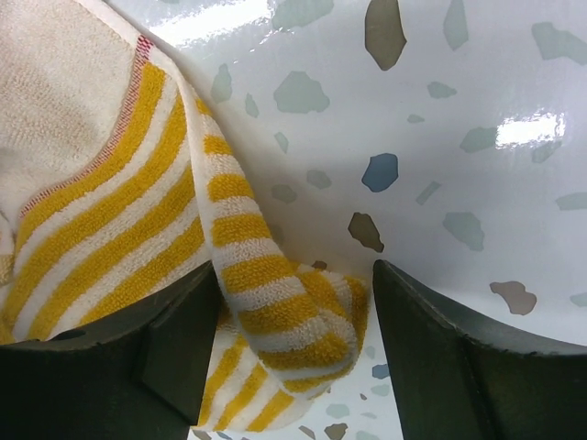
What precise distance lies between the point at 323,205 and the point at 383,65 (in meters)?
0.056

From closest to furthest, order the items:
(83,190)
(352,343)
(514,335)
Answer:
(514,335)
(352,343)
(83,190)

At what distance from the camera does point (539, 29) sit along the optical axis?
10.0 centimetres

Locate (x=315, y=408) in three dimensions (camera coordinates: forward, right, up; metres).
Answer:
(0.210, 0.008, -0.107)

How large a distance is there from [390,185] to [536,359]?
0.302 ft

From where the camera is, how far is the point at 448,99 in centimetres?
11.4

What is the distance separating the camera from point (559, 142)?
0.111 meters

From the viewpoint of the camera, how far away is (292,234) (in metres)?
0.156

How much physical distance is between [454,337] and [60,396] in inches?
2.77

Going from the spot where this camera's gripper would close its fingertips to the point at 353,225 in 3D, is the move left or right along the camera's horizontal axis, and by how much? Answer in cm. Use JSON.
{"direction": "right", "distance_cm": 2.3}

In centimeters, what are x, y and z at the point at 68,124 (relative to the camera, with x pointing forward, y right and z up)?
(14.7, -9.6, 4.2)

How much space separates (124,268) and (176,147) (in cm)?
5.1

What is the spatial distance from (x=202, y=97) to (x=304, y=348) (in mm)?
100

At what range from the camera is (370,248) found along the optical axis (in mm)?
149

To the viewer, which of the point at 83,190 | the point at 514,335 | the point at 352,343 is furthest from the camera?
the point at 83,190

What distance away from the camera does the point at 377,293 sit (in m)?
0.144

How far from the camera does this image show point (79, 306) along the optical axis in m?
0.137

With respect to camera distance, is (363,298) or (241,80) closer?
(241,80)

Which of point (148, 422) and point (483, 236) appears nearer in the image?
point (148, 422)

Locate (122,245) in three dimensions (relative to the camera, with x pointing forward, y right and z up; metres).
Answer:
(0.140, -0.070, -0.008)

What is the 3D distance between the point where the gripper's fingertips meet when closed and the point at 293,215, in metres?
0.022

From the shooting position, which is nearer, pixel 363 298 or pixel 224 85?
pixel 224 85

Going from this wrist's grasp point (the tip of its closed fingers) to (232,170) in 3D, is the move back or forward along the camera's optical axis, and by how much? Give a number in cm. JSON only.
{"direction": "back", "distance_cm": 2.8}

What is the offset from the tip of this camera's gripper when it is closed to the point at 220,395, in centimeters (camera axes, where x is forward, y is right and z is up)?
(2.9, -3.8, -6.7)

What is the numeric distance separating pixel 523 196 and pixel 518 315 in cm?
5.2

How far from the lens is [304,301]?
0.382ft

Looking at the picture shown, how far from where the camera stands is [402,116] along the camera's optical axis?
0.396ft
